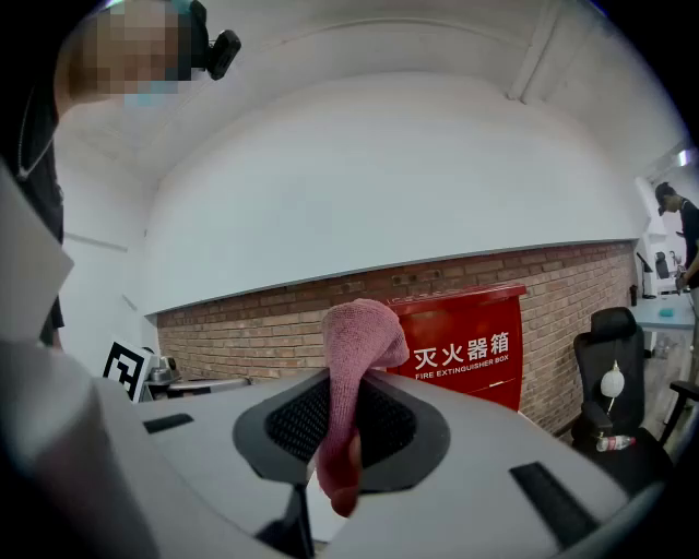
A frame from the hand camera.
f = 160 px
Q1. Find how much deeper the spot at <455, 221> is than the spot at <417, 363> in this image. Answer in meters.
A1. 0.278

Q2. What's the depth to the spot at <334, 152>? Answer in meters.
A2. 0.700

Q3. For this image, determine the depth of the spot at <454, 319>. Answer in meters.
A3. 0.301

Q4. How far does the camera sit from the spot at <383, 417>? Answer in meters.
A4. 0.071

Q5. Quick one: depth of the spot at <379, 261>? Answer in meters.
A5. 0.635

